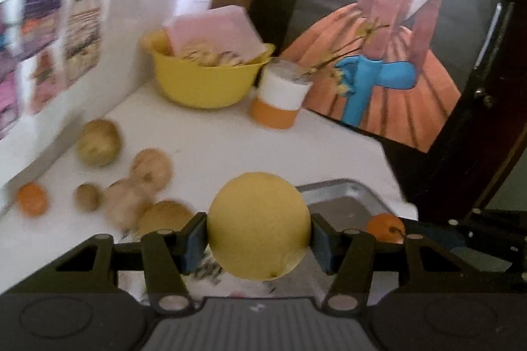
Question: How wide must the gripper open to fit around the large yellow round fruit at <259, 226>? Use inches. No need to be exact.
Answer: About 2 inches across.

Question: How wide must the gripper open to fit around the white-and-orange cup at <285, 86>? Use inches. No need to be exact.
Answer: About 3 inches across.

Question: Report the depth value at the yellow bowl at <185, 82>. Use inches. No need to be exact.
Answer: Looks like 16 inches.

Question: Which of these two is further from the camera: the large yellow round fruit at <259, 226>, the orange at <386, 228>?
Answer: The orange is the more distant one.

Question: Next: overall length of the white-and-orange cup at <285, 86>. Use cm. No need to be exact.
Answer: Maybe 11 centimeters.

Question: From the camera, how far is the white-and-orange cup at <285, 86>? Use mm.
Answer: Roughly 435 millimeters from the viewpoint.

